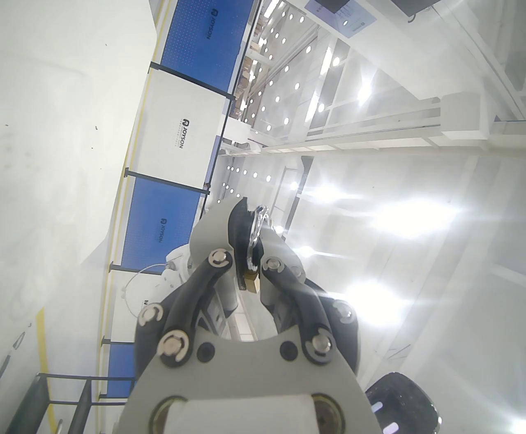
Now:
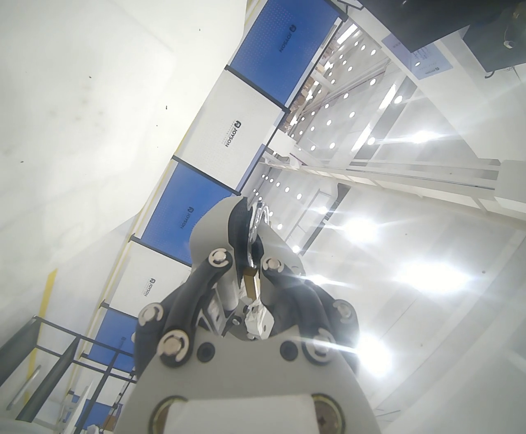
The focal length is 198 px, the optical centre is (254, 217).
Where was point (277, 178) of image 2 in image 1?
[243, 166]
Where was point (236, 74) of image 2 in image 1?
[170, 71]
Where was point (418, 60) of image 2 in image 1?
[344, 19]
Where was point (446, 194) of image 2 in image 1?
[399, 140]
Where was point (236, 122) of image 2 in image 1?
[184, 121]
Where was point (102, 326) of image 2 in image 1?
[110, 363]
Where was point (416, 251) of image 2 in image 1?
[385, 200]
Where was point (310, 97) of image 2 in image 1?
[252, 77]
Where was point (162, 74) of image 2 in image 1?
[80, 97]
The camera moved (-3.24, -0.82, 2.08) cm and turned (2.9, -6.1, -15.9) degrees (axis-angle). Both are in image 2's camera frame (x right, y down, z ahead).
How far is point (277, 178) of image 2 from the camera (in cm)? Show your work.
In image 1: (243, 166)
Lens distortion: small
Without the rotation = (243, 166) rotated by (-2.9, 6.1, 15.9) degrees = (277, 178)
Parallax in x = 277 - 277 = 0 px, too small to triangulate
Depth by eye ≈ 706.8 cm
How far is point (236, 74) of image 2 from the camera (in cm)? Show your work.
In image 1: (170, 71)
Lens distortion: too large to triangulate
Depth by eye ≈ 262.0 cm
